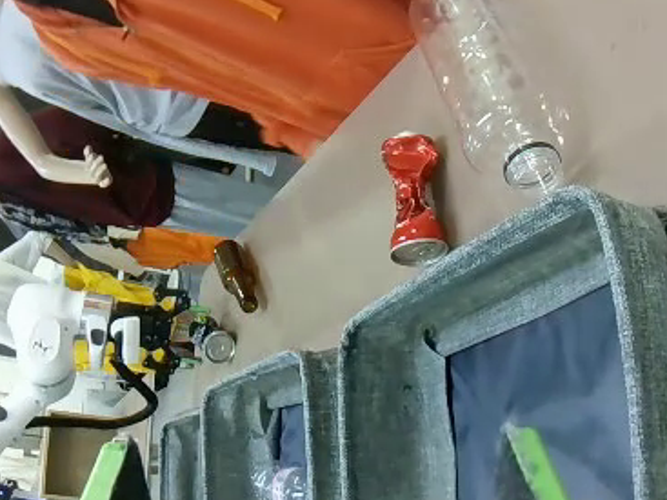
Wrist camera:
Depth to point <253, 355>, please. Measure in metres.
0.991 m

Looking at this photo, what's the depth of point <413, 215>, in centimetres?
57.7 cm

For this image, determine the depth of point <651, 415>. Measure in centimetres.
27.3 cm

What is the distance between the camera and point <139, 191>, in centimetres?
205.6 cm

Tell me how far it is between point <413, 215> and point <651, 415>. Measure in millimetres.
331 mm

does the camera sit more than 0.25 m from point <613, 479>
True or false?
True

